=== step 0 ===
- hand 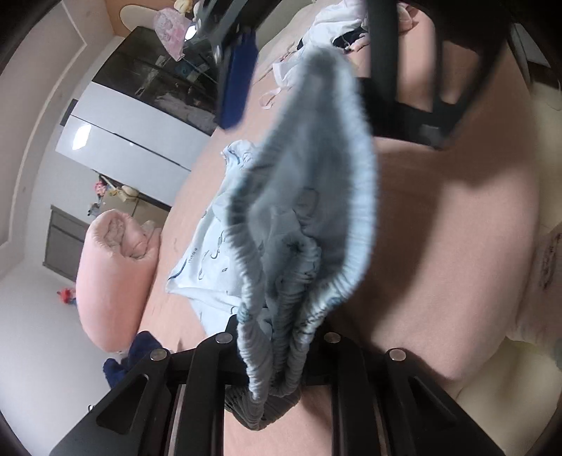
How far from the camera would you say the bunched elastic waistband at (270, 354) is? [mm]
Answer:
70 mm
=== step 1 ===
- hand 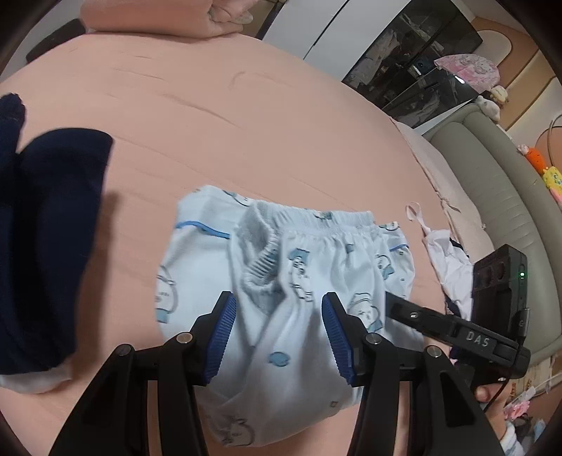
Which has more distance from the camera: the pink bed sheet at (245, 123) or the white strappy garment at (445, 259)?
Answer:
The white strappy garment
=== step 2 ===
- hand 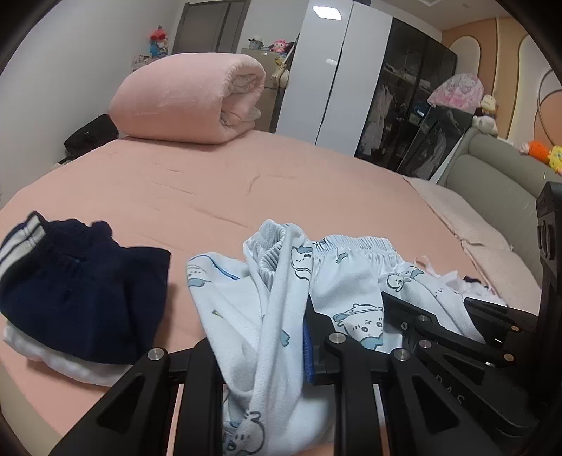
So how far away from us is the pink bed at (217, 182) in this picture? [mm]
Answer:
498 mm
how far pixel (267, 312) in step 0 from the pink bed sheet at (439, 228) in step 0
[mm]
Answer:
83 mm
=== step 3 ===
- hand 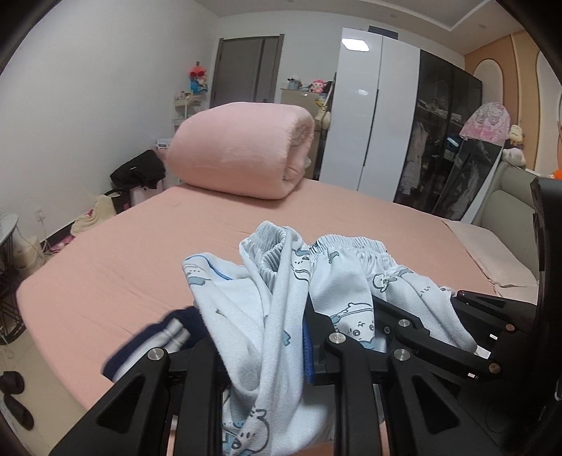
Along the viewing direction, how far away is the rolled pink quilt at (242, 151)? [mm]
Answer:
714 mm
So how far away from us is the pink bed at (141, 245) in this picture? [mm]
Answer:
476 mm
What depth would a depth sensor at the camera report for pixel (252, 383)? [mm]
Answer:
79 mm
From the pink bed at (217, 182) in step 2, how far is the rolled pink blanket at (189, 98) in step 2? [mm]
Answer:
361 mm
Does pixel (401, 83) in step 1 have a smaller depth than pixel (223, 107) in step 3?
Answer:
No
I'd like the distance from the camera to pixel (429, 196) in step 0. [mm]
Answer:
86 mm
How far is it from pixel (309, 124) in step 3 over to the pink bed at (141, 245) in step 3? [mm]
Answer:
1034 mm
